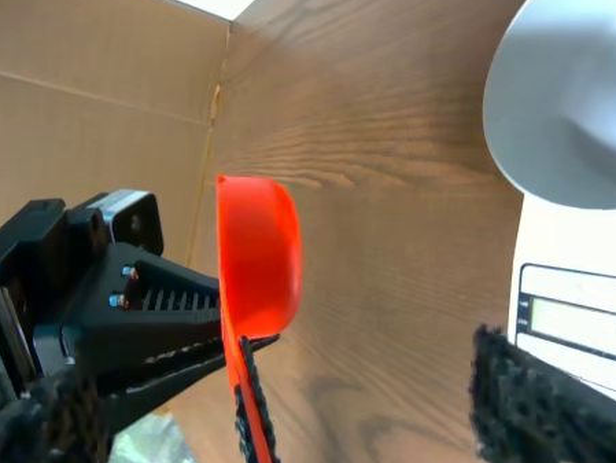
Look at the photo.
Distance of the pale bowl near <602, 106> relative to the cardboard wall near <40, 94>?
0.814 m
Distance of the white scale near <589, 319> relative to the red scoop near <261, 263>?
0.183 m
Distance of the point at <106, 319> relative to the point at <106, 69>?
0.780 m
